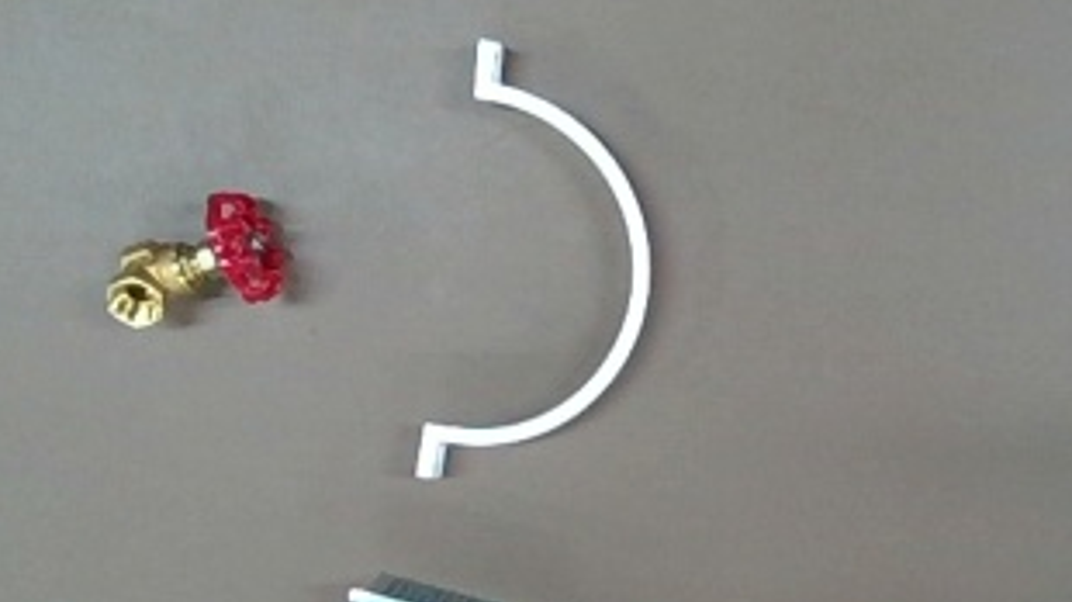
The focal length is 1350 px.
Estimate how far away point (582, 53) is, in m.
0.61
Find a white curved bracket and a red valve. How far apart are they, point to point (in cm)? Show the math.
White curved bracket: pixel (440, 437), depth ≈ 61.5 cm
Red valve: pixel (240, 230), depth ≈ 58.5 cm
Difference across the image ≈ 12.3 cm
Depth difference = 61.5 - 58.5 = 3.0 cm
Straight-line distance = sqrt(difference across the image^2 + depth difference^2) = sqrt(12.3^2 + 3.0^2) = 12.7 cm
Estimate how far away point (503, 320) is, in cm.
62.7
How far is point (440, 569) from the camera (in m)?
0.65
